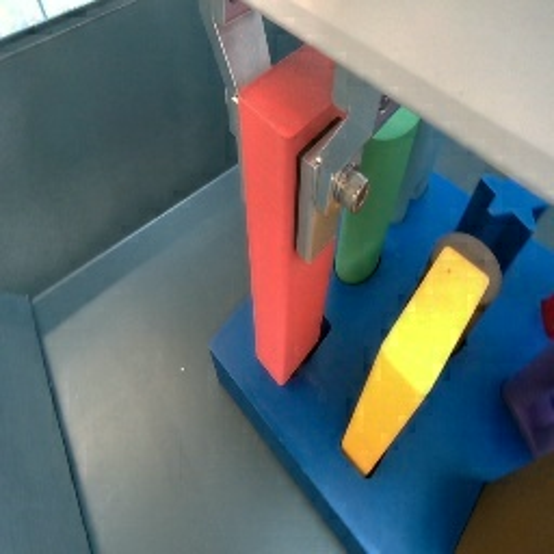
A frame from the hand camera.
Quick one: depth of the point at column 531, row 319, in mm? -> around 241 mm
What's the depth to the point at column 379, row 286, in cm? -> around 25.6 cm
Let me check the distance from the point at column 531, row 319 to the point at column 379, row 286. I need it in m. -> around 0.108 m
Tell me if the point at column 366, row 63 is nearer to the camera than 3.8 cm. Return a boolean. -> false
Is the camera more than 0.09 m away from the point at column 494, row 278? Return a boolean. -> true
